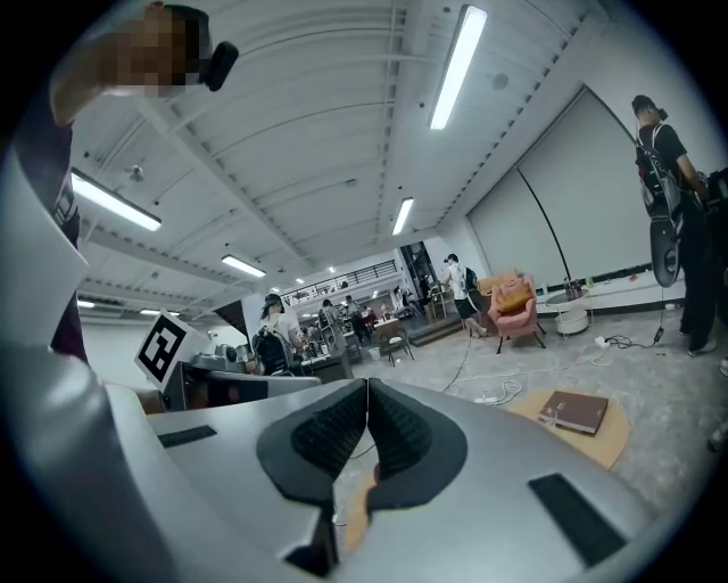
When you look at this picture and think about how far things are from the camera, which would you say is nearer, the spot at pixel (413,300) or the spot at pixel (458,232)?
spot at pixel (458,232)
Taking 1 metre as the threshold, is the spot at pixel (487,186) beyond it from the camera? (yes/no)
yes
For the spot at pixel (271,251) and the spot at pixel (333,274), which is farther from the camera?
spot at pixel (333,274)
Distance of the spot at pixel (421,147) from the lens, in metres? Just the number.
1.91
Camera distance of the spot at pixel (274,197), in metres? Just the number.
2.07
